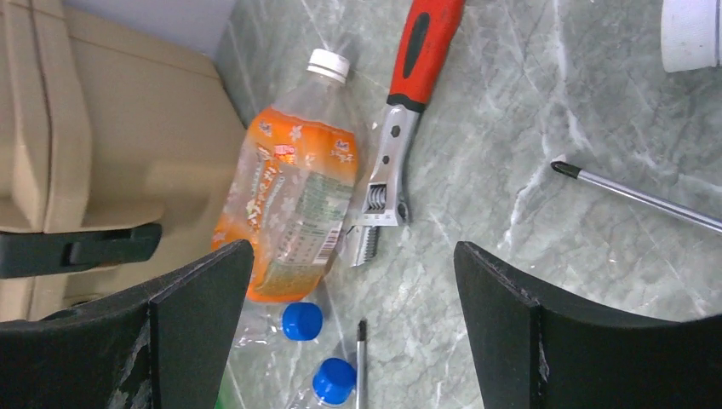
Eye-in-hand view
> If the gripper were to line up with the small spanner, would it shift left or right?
right
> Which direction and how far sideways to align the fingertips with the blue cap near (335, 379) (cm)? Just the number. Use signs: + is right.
-1.8
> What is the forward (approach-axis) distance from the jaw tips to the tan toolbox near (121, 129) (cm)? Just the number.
13.3
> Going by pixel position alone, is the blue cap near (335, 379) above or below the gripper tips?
below
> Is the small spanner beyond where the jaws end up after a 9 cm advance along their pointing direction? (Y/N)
Y
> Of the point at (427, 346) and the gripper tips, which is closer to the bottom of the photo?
the point at (427, 346)
